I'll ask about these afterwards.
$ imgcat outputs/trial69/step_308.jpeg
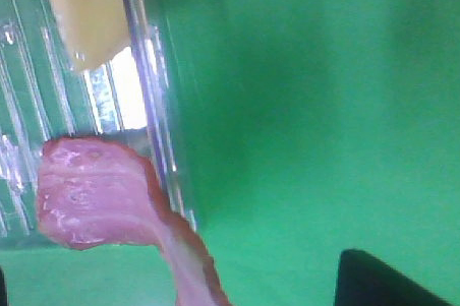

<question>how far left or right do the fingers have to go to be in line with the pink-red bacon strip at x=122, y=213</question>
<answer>left 0.014 meters</answer>
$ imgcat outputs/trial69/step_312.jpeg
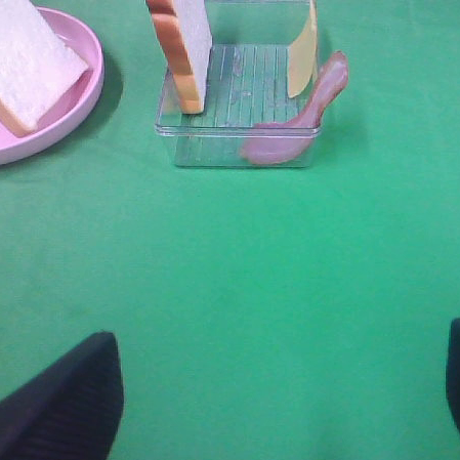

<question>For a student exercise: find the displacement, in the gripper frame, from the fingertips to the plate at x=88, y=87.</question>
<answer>left 0.167 meters, up 0.023 meters, forward 0.398 meters</answer>
